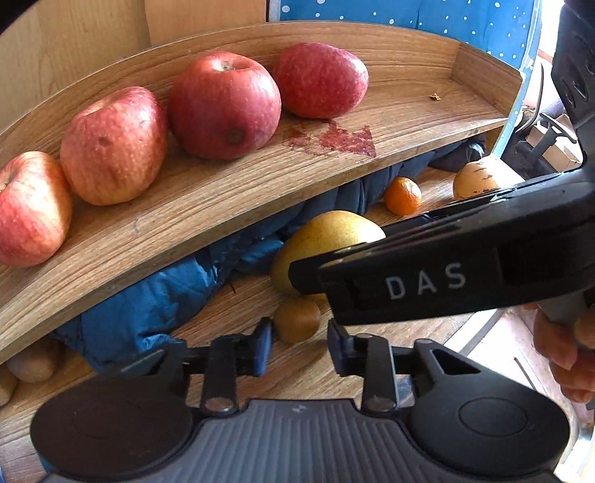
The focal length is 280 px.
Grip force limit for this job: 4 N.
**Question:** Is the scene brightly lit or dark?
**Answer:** Brightly lit

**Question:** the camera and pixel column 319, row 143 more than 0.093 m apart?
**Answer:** yes

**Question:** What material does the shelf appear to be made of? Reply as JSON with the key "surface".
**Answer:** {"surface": "wood"}

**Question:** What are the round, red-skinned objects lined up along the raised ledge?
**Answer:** They are apples.

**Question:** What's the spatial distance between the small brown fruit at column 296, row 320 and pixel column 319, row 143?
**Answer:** 0.112 m

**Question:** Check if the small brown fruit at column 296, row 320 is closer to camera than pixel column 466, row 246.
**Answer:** no

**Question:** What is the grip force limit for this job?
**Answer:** The grip force limit is 4 N.

